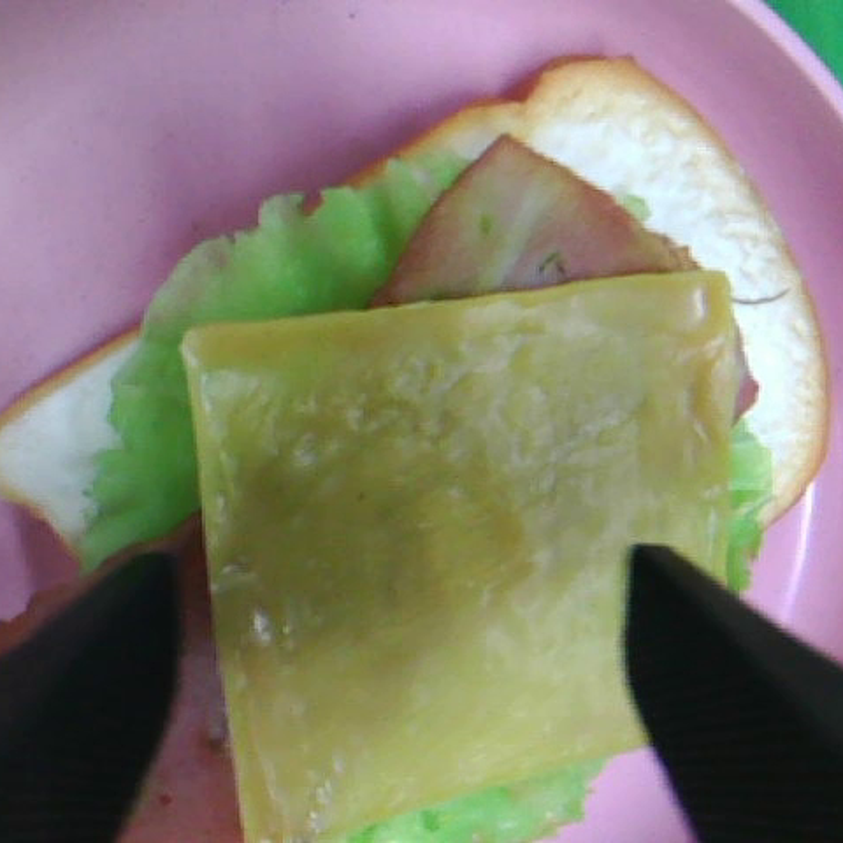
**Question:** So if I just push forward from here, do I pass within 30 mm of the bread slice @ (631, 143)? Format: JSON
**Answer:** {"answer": false}

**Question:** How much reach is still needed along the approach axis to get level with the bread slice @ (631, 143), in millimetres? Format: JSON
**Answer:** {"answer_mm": 53}

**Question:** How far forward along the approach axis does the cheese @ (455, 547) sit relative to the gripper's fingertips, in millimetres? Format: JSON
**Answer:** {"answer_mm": 13}

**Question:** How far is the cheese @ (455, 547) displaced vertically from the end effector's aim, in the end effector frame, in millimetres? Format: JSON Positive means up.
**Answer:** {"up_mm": 2}

